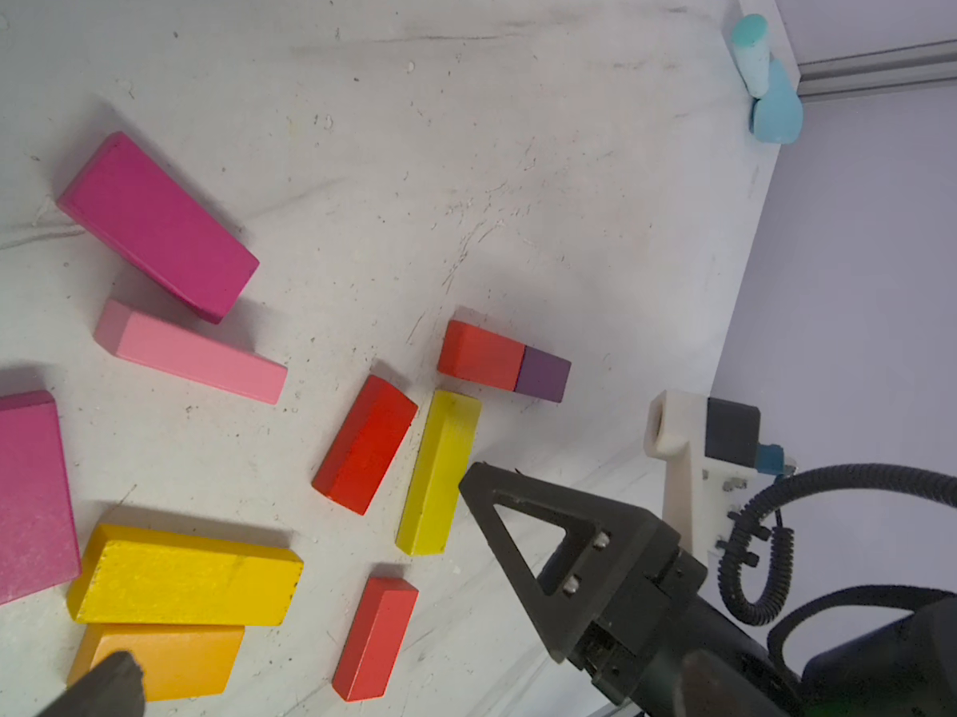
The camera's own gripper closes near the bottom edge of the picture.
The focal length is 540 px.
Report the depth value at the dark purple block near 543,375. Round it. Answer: 36 centimetres.
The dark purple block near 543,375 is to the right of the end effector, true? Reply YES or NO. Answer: YES.
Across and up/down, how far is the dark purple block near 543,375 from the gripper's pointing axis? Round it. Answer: Right: 9 centimetres / down: 7 centimetres.
